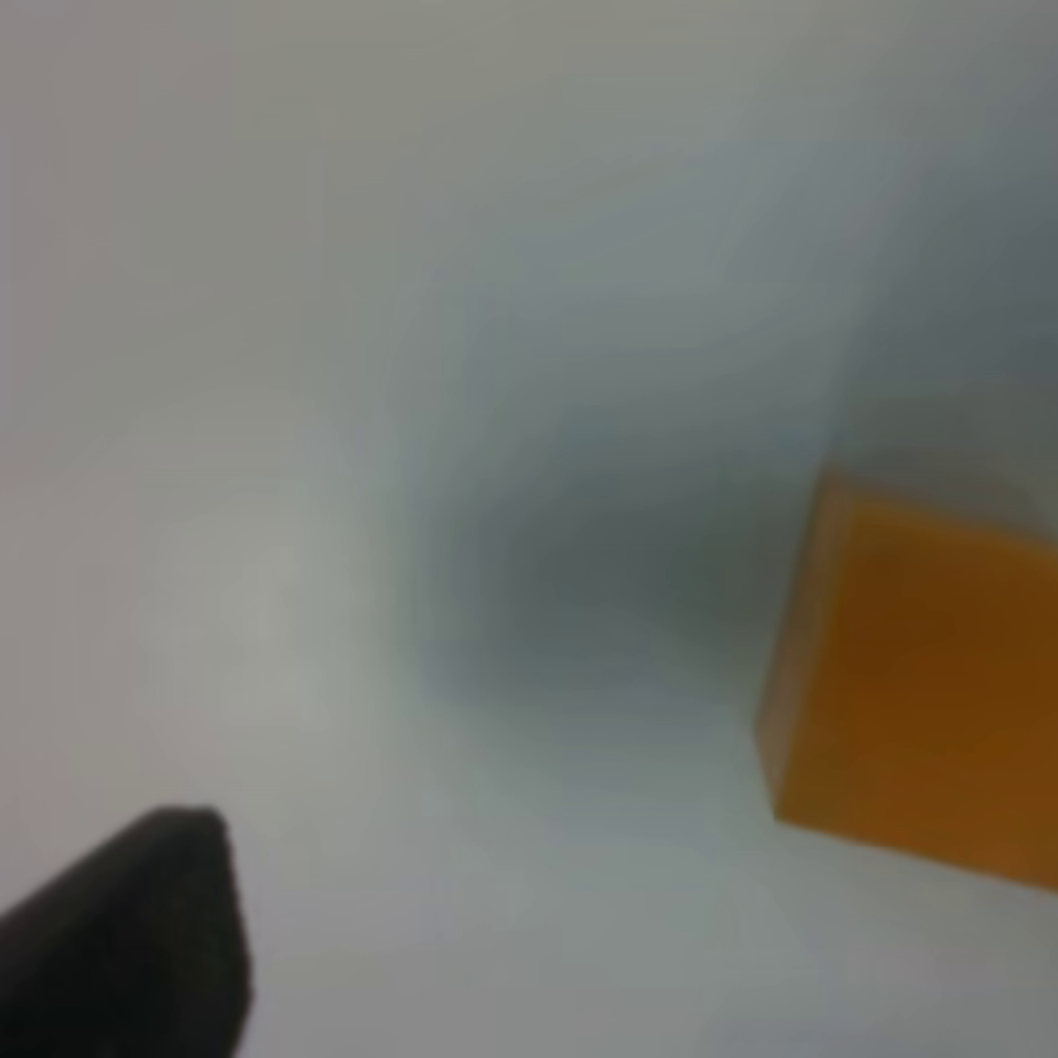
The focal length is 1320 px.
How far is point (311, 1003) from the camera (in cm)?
19.6
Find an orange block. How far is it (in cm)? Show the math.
Location: (959, 662)
Endpoints: (902, 850), (995, 533)
Span in pixels = sqrt((995 - 902)^2 + (850 - 533)^2) = 330 px
Actual span ≈ 3.8 cm
Distance = focal length * actual span / span in pixels = 1320 * 3.8 / 330 = 15.2 cm
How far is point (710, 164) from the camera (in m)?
0.186
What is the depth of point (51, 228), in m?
0.185
